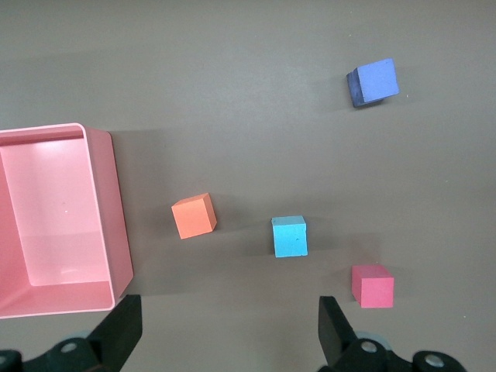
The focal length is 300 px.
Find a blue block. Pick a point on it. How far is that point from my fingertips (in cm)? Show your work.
Where the fingertips would meet: at (231, 302), depth ≈ 16.4 cm
Blue block: at (373, 83), depth ≈ 48.8 cm
Forward = object depth - fingertip depth = 48.8 - 16.4 = 32.4 cm
Right of the fingertips ≈ 21.1 cm
Down from the fingertips ≈ -23.6 cm
Total distance = sqrt(forward^2 + right^2 + down^2) = sqrt(32.4^2 + 21.1^2 + (-23.6)^2) = 45.3 cm
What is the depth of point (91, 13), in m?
0.54
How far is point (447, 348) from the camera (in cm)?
62.1
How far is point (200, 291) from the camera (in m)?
0.62
